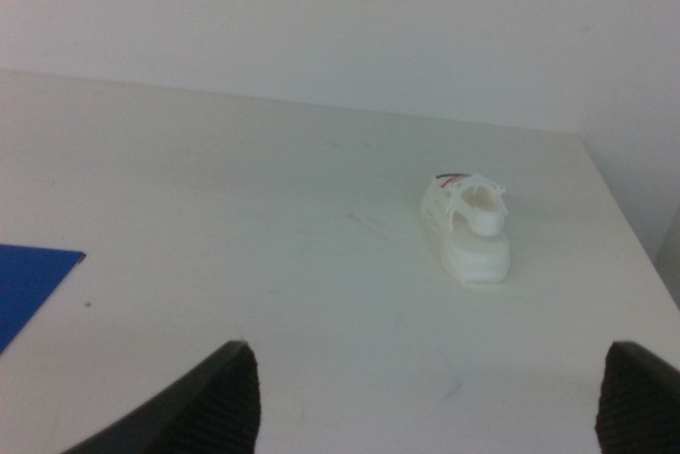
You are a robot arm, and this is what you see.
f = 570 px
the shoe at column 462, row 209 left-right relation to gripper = right
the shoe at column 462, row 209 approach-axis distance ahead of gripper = 27.3 cm
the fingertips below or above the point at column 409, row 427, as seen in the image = above
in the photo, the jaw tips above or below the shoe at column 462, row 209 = below
